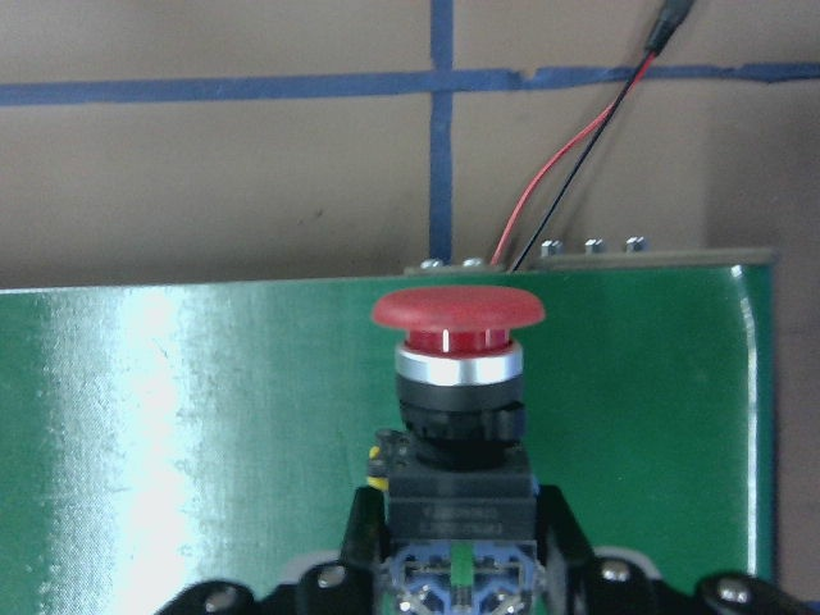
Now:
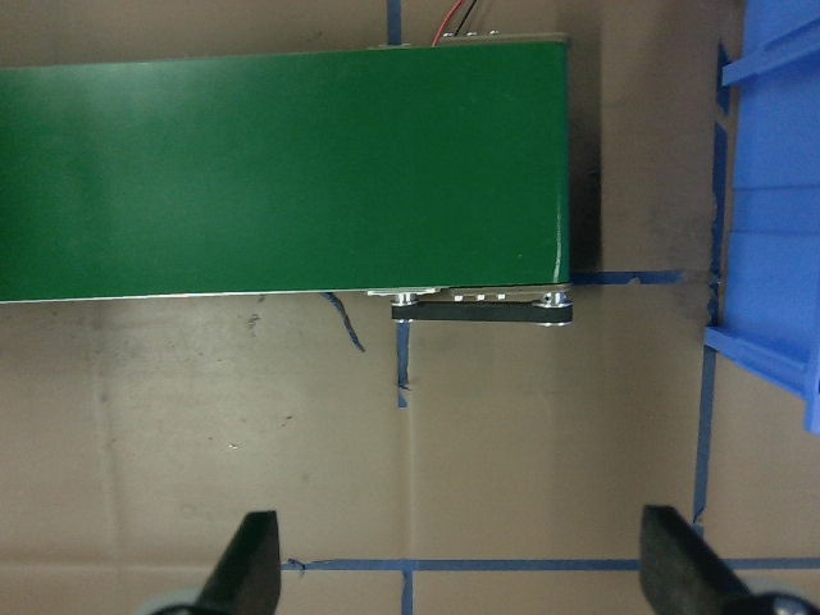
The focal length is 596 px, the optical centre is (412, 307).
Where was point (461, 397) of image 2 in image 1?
out of view
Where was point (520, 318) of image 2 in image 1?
out of view
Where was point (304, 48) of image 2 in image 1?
[291, 235]
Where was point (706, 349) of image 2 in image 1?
out of view
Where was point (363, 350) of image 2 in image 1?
out of view
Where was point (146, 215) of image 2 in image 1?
out of view
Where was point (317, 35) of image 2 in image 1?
[312, 215]
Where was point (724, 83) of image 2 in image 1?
out of view
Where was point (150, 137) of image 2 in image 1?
[0, 420]
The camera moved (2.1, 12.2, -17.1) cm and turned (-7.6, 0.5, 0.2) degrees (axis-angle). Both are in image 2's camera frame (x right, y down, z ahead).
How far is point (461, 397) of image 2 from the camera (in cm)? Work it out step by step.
In image 1: out of view, so can't triangulate
Depth ≈ 47.7 cm
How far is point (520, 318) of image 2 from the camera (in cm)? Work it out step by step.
In image 1: out of view, so can't triangulate
Depth ≈ 39.4 cm
